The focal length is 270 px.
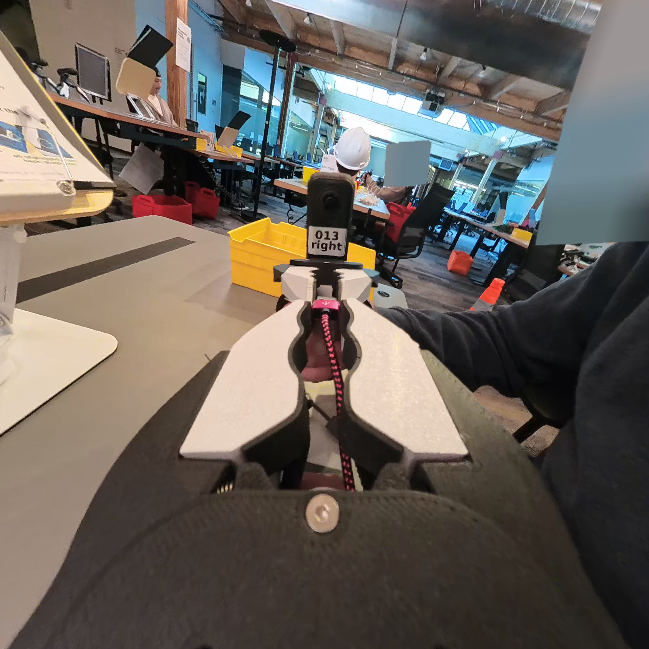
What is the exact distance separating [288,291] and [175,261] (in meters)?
0.50

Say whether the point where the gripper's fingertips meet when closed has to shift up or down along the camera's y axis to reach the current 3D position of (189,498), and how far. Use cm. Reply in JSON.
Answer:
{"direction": "down", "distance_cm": 4.5}

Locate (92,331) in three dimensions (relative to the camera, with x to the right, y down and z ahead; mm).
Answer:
(-289, 9, 340)

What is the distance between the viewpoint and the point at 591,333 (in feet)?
0.98

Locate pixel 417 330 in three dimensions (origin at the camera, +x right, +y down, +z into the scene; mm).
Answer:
(115, 7, 336)

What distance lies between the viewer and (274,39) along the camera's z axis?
282.6 centimetres

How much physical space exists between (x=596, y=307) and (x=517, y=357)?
0.317ft

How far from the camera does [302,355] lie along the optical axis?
0.10 meters

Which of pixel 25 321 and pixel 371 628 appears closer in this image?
pixel 371 628

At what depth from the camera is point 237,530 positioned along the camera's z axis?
0.05 metres

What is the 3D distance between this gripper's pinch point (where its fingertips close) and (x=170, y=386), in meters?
0.25

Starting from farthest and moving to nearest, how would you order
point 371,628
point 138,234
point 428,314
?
point 138,234 > point 428,314 > point 371,628

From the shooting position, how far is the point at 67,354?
30.1cm

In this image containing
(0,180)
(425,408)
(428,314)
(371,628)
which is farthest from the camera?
(428,314)

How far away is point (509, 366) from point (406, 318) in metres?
0.16

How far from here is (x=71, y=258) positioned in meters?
0.47

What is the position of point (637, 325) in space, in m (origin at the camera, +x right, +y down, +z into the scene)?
(0.276, 0.001, 0.240)

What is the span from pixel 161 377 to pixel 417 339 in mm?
306

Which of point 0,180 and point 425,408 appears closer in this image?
point 425,408

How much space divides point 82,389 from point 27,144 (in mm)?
227

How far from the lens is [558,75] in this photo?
123.66 inches

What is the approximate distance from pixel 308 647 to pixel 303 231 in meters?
0.69

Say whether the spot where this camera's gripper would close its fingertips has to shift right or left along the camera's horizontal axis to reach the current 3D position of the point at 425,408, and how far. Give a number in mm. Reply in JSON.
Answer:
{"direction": "right", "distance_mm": 27}

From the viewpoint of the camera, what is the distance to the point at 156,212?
7.808ft

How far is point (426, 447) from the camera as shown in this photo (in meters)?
0.06

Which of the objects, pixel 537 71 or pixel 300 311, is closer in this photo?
pixel 300 311

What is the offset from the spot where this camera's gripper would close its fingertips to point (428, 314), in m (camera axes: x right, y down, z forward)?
(0.135, -0.003, 0.212)
